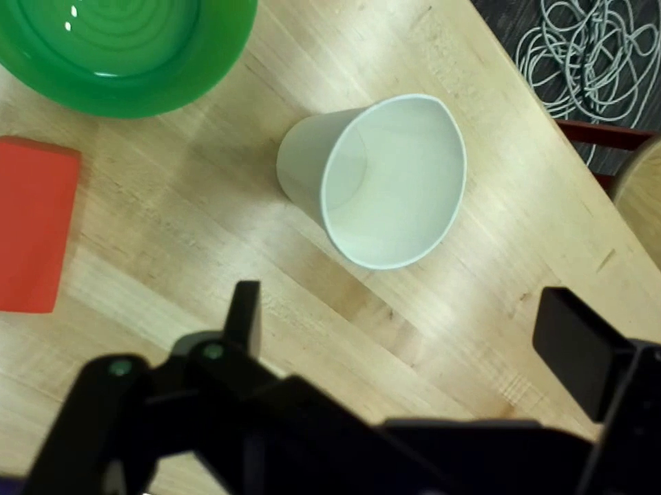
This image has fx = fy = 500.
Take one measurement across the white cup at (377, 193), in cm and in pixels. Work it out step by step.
Real span ≈ 7.7 cm
Endpoints: (358, 108), (395, 268)
Span in pixels = √((395 − 358)² + (268 − 108)²) = 164 px
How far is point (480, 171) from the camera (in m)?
0.361
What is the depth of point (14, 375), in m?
0.278
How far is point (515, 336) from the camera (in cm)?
42.2
